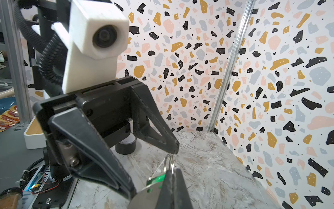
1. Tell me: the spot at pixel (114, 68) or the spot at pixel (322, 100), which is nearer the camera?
It's the spot at pixel (114, 68).
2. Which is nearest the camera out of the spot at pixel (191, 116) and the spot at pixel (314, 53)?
Looks like the spot at pixel (314, 53).
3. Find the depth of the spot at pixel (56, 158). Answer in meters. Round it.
Close to 0.13 m.
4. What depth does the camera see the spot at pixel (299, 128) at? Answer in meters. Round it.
Depth: 0.49 m.
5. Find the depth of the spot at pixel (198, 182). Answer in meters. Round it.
It's 0.54 m away.
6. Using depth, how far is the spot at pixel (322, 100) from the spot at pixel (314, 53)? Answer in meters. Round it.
roughly 0.16 m
